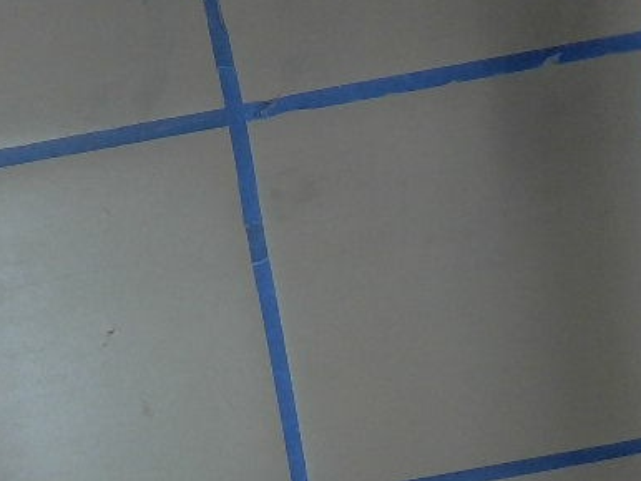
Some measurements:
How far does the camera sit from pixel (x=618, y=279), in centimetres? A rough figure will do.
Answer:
The depth is 47 cm.
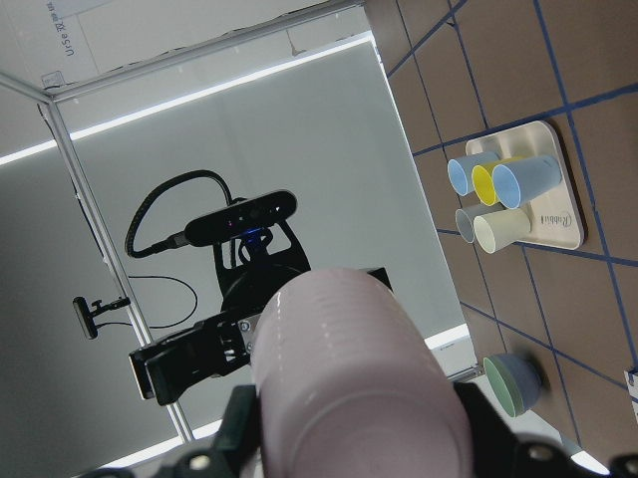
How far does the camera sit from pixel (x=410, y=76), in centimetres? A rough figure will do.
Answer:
The depth is 119 cm.
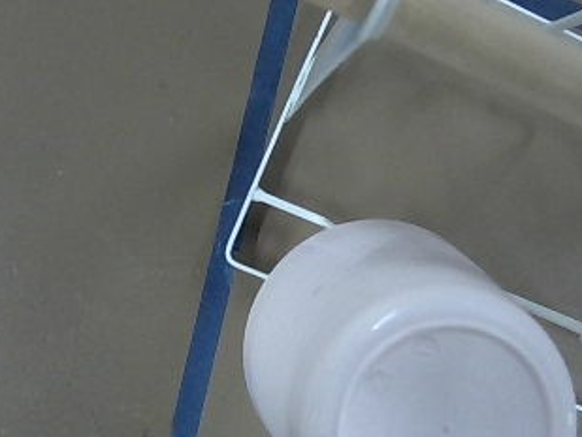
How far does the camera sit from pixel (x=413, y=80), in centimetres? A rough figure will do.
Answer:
The depth is 33 cm.
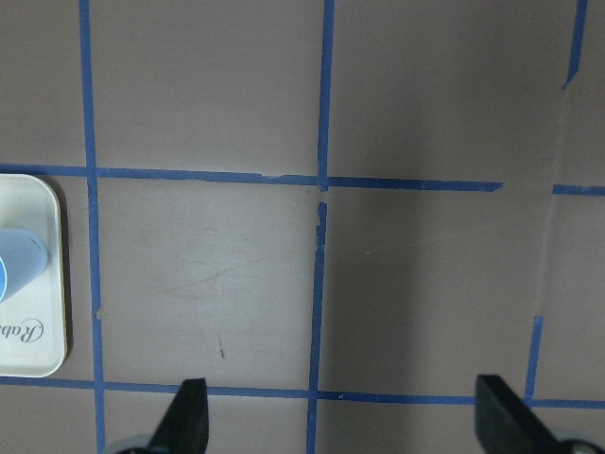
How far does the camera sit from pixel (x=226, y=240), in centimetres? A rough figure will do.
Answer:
The depth is 47 cm.
